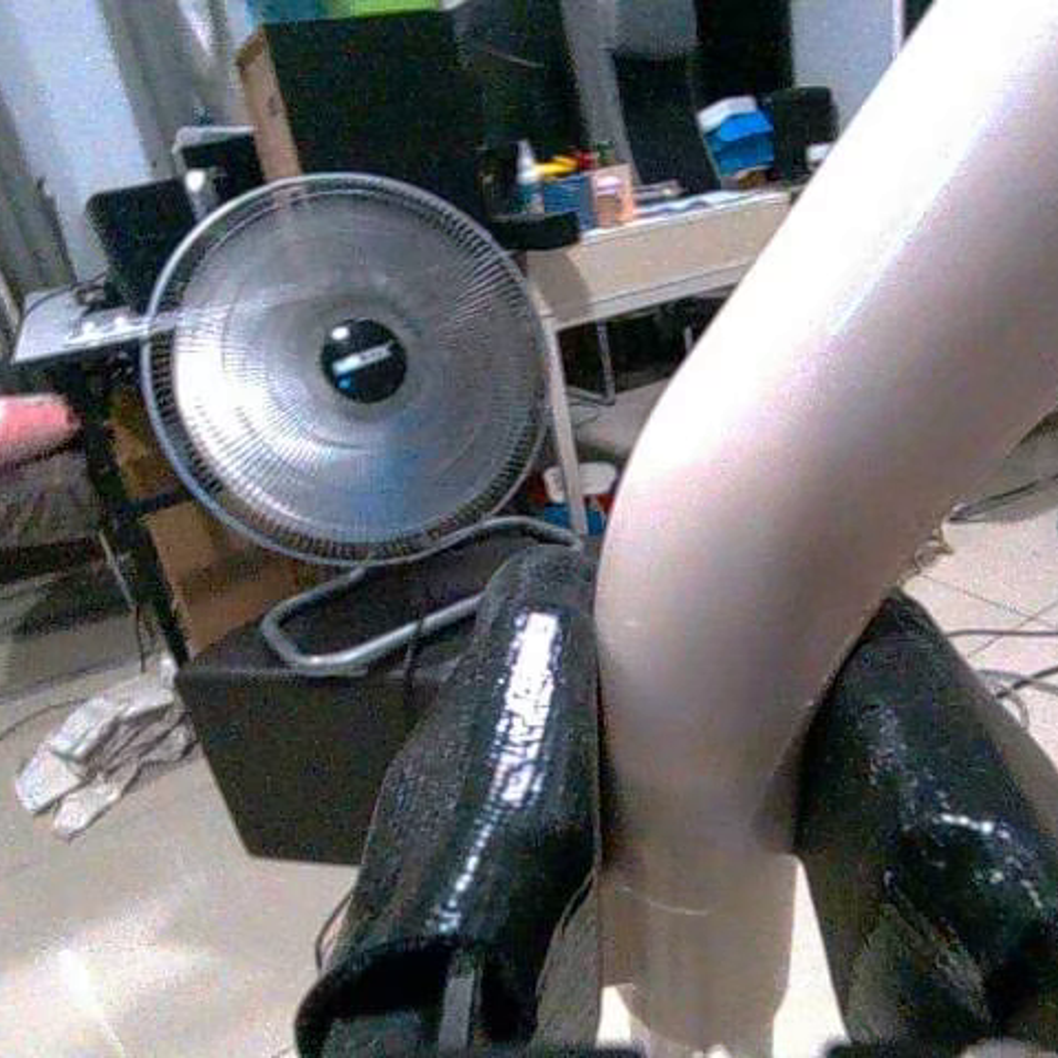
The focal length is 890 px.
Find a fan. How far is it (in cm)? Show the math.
Position in the image: (342, 375)
Edges: (250, 195), (443, 547)
Span in the image = √((443 - 250)² + (547 - 195)²) = 401 px
Real span ≈ 41.2 cm
Depth = focal length · real span / span in the image = 890 · 41.2 / 401 = 91.4 cm
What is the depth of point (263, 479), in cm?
91.5
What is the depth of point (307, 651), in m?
0.96
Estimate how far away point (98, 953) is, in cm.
100.1
